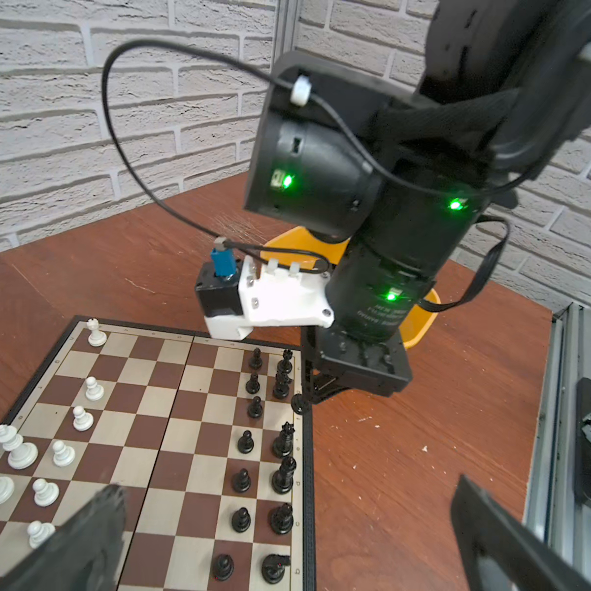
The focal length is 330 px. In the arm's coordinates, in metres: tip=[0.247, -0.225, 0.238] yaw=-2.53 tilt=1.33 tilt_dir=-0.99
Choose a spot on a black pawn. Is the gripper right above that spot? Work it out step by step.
Black pawn: pixel (241, 518)
Spot straight below the gripper: below the picture
Error right in the picture: about -0.013 m
Error up in the picture: about 0.065 m
Picture right, in the arm's axes = (cos(yaw), sin(yaw)) = (cos(-2.53), sin(-2.53)) = (-0.819, -0.574)
Picture up, in the arm's axes = (-sin(yaw), cos(yaw)) = (0.574, -0.819)
Move = error right * picture right + error up * picture up = -0.013 * (-0.819, -0.574) + 0.065 * (0.574, -0.819) = (0.048, -0.046) m
Goal = tip + move = (0.247, -0.225) + (0.048, -0.046) = (0.295, -0.271) m
Distance to move = sqrt(0.048^2 + (-0.046)^2) = 0.066 m
Lined up (within 0.02 m)? 0.066 >= 0.02, so no
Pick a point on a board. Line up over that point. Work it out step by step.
Board: pixel (172, 419)
Spot straight below the gripper: below the picture
Error right in the picture: about -0.090 m
Error up in the picture: about 0.149 m
Picture right, in the arm's axes = (cos(yaw), sin(yaw)) = (cos(-2.53), sin(-2.53)) = (-0.819, -0.574)
Picture up, in the arm's axes = (-sin(yaw), cos(yaw)) = (0.574, -0.819)
Move = error right * picture right + error up * picture up = -0.090 * (-0.819, -0.574) + 0.149 * (0.574, -0.819) = (0.159, -0.070) m
Goal = tip + move = (0.247, -0.225) + (0.159, -0.070) = (0.406, -0.295) m
Distance to move = sqrt(0.159^2 + (-0.070)^2) = 0.174 m
Already lined up (within 0.02 m)? 0.174 >= 0.02, so no
